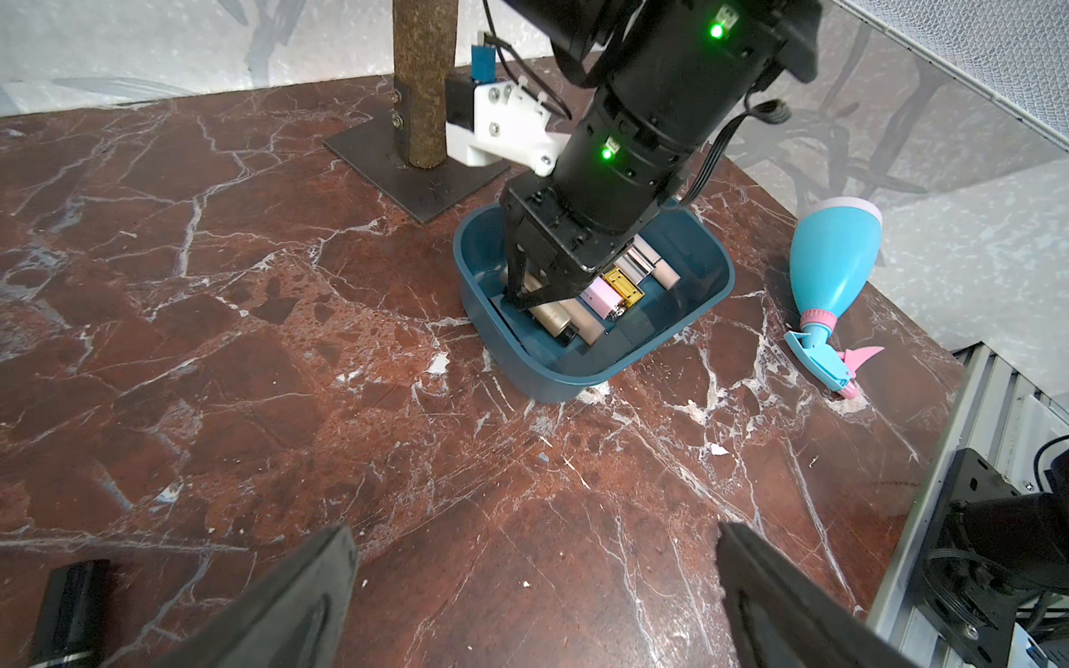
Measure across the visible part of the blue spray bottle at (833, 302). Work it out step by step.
Actual span ~ 21.2 cm
Edges: (833, 198), (834, 391)
Span in pixels = sqrt((834 - 833)**2 + (391 - 198)**2) = 193 px
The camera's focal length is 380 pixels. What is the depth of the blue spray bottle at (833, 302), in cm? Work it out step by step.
Depth = focal length * actual span / span in pixels = 380 * 21.2 / 193 = 41.7 cm
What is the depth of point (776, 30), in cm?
13.8
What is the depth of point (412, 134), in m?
0.371
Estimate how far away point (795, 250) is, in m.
0.455
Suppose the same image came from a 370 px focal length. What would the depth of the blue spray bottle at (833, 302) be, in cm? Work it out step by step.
Depth = focal length * actual span / span in pixels = 370 * 21.2 / 193 = 40.6 cm
